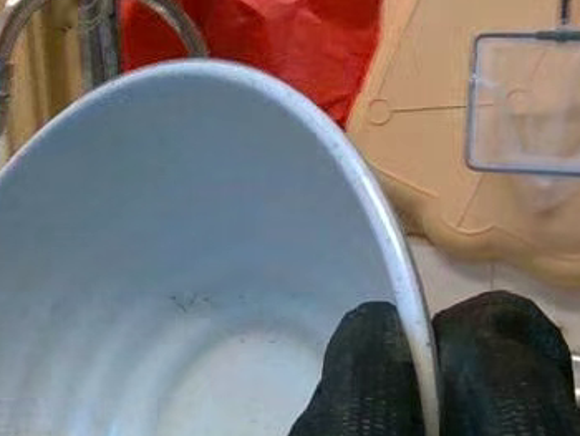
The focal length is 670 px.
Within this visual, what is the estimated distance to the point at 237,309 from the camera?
0.176 m

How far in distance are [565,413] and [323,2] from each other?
0.593 metres

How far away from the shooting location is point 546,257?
1.628 feet

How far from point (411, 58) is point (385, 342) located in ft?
1.627

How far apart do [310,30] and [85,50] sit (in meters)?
0.263

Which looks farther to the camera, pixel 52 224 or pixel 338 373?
pixel 52 224

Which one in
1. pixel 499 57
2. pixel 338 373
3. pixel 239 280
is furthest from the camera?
pixel 499 57

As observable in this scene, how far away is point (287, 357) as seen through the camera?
16.2 cm

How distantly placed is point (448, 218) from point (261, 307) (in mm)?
387

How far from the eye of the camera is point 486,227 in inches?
20.33

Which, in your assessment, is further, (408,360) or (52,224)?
(52,224)

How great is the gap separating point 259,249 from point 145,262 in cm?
3.9

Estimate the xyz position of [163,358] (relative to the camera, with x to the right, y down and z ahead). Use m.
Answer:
(-0.035, 0.040, 0.189)

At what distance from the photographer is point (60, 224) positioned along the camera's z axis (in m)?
0.186

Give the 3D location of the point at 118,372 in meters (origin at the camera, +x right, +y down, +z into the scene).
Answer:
(-0.048, 0.044, 0.192)

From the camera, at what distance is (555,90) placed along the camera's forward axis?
464 mm

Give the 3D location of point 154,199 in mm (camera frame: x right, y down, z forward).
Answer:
(-34, -4, 175)

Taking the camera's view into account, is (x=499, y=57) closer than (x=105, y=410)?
No

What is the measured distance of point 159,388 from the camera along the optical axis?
188 mm

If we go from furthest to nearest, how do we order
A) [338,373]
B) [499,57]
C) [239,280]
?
[499,57] → [239,280] → [338,373]

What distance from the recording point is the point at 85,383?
7.62 inches

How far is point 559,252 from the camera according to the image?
19.31 inches
